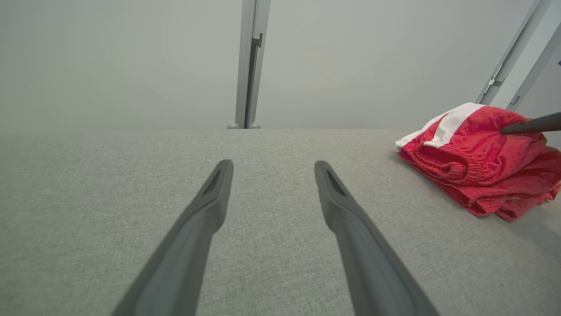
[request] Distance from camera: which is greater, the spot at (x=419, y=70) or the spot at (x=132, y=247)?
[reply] the spot at (x=419, y=70)
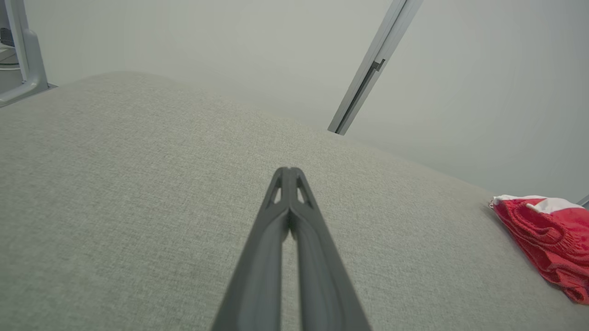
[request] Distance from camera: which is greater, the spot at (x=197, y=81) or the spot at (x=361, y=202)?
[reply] the spot at (x=197, y=81)
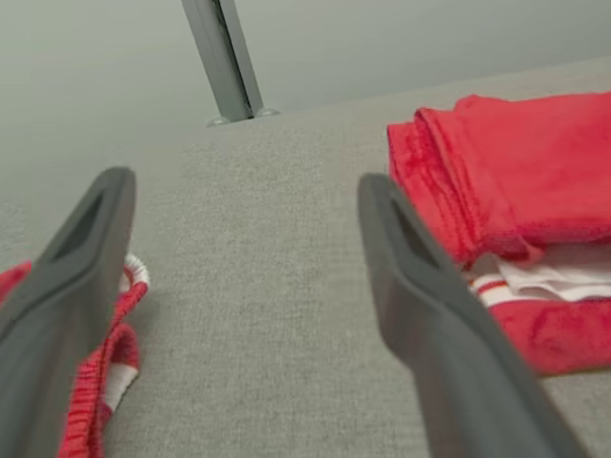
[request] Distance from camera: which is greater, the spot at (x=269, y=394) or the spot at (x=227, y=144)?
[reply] the spot at (x=227, y=144)
